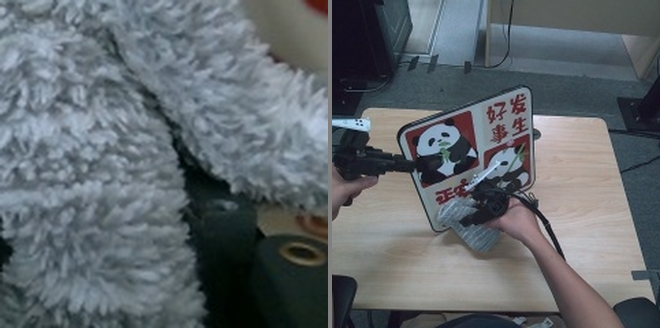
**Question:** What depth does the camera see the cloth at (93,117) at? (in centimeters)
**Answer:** 7.5 cm

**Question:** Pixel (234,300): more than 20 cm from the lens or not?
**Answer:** nope

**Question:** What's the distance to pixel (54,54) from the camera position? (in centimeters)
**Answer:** 7.3 cm

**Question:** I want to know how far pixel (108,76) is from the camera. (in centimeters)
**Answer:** 7.7 cm

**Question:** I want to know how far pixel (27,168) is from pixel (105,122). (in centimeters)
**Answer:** 1.3 cm

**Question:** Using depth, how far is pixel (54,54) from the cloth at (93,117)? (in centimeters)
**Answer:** 1.1 cm

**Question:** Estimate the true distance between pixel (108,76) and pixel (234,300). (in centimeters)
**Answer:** 3.8 cm

